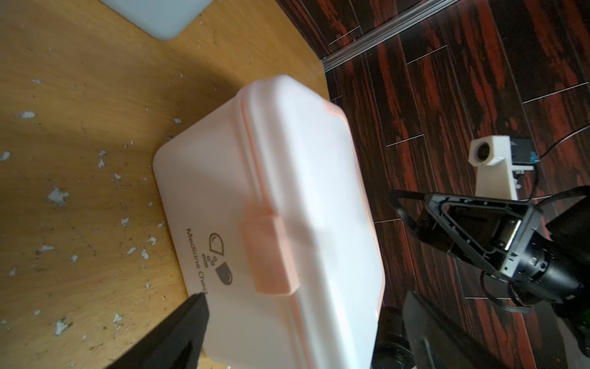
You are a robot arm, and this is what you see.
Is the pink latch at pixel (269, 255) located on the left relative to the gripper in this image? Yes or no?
yes
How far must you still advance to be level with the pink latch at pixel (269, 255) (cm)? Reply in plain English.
The remaining forward travel before the fingers are even with the pink latch at pixel (269, 255) is 3.6 centimetres.
